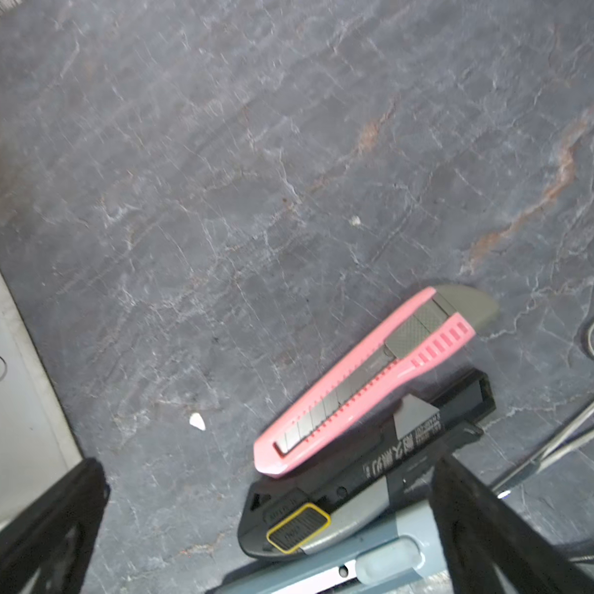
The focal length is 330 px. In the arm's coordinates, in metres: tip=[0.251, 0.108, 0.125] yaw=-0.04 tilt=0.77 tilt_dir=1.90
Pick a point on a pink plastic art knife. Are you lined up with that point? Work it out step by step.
Pink plastic art knife: at (365, 382)
Where the gripper would land if lowered straight down: (325, 428)
Offset right in the picture ≈ 0.024 m
Offset up in the picture ≈ 0.024 m
Picture right, in the arm's axes = (cos(yaw), sin(yaw)) = (cos(-0.04), sin(-0.04)) = (0.999, -0.040)
Picture up, in the arm's axes = (-sin(yaw), cos(yaw)) = (0.040, 0.999)
Move = offset right × picture right + offset up × picture up = 0.024 × (0.999, -0.040) + 0.024 × (0.040, 0.999) = (0.025, 0.023) m
Target = tip + move = (0.251, 0.108) + (0.025, 0.023) = (0.276, 0.131) m
Distance to move = √(0.025² + 0.023²) = 0.034 m
Lined up (within 0.02 m)? 0.034 ≥ 0.02, so no
